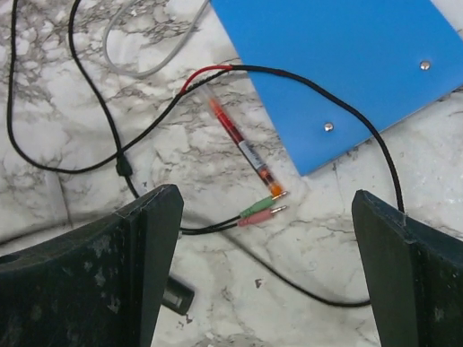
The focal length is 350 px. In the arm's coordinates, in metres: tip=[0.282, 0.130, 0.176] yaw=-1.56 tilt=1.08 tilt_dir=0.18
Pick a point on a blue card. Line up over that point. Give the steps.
Blue card: pixel (344, 35)
Going straight down, the gripper lands at: (327, 208)
Error right in the image: about 0.024 m
Error up in the image: about 0.146 m
Image right, in the arm's axes = (cos(yaw), sin(yaw)) = (cos(-1.56), sin(-1.56)) = (0.011, -1.000)
Image up, in the arm's axes = (-sin(yaw), cos(yaw)) = (1.000, 0.011)
Move = error right * image right + error up * image up = 0.024 * (0.011, -1.000) + 0.146 * (1.000, 0.011) = (0.146, -0.022) m
Goal = tip + move = (0.282, 0.130) + (0.146, -0.022) = (0.428, 0.108) m
Length of the move = sqrt(0.146^2 + (-0.022)^2) = 0.148 m
Lined up to begin with (within 0.02 m)? 0.148 >= 0.02, so no
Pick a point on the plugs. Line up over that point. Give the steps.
Plugs: pixel (258, 213)
Going straight down, the gripper lands at: (327, 208)
Error right in the image: about -0.060 m
Error up in the image: about -0.003 m
Image right, in the arm's axes = (cos(yaw), sin(yaw)) = (cos(-1.56), sin(-1.56)) = (0.011, -1.000)
Image up, in the arm's axes = (-sin(yaw), cos(yaw)) = (1.000, 0.011)
Move = error right * image right + error up * image up = -0.060 * (0.011, -1.000) + (-0.003) * (1.000, 0.011) = (-0.004, 0.060) m
Goal = tip + move = (0.282, 0.130) + (-0.004, 0.060) = (0.278, 0.190) m
Length of the move = sqrt((-0.004)^2 + 0.060^2) = 0.060 m
Lined up to begin with (within 0.02 m)? 0.060 >= 0.02, so no
